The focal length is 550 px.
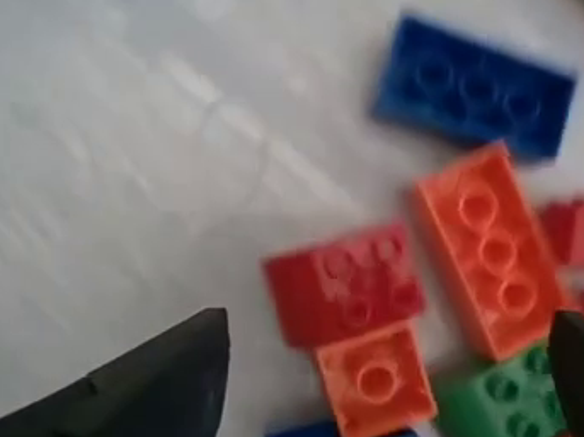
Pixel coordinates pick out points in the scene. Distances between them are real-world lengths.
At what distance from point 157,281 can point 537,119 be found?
0.14m

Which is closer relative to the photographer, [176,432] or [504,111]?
[176,432]

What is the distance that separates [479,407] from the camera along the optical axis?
178 mm

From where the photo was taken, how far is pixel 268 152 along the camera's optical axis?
0.20 metres

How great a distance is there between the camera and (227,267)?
0.641 feet

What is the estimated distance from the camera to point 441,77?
18.3 centimetres

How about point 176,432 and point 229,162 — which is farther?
point 229,162

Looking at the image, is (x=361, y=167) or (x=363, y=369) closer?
(x=363, y=369)

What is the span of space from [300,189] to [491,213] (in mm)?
66

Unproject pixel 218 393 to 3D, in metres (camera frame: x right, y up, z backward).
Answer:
(-0.013, -0.031, -0.098)

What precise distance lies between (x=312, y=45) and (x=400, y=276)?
89mm

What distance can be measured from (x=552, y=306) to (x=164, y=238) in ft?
0.44

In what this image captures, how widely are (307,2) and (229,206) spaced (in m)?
0.08

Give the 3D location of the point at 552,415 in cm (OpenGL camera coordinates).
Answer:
(8.8, -6.7, -17.8)

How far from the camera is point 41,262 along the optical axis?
7.56 inches

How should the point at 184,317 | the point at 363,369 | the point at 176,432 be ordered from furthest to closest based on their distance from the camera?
1. the point at 184,317
2. the point at 363,369
3. the point at 176,432

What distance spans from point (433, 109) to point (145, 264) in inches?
4.37

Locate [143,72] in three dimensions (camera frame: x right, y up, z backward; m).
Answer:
(-0.050, 0.050, -0.198)

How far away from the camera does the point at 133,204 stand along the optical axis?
195 mm

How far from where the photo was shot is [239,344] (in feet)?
0.64

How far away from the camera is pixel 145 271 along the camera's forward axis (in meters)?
0.19

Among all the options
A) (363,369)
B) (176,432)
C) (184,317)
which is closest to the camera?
(176,432)

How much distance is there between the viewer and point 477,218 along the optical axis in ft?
0.59
